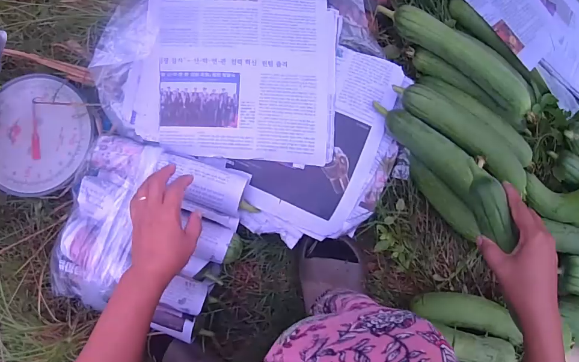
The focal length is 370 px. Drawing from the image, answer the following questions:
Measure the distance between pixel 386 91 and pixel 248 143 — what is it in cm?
22.7

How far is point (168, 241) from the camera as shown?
40.4cm

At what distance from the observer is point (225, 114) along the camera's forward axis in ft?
1.830

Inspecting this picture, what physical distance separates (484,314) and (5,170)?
83.9 cm

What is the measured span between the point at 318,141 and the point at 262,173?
0.324 feet

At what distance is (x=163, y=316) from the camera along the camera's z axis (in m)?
0.524

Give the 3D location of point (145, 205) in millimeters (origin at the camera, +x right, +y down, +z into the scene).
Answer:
(-174, 28, 425)

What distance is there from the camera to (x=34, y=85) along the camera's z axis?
1.597ft

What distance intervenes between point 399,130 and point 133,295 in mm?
410

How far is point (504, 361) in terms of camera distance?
1.619 ft

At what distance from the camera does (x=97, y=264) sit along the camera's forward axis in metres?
0.495

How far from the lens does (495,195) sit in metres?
0.367

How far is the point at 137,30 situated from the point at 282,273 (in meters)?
0.454

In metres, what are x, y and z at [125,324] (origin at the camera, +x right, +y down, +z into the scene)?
(-0.164, 0.145, 0.327)

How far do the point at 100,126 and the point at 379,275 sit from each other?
0.542 metres

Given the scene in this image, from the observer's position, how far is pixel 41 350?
0.481 m

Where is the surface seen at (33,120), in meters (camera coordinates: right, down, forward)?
(-0.403, -0.119, 0.494)

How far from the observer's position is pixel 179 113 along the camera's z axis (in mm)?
562
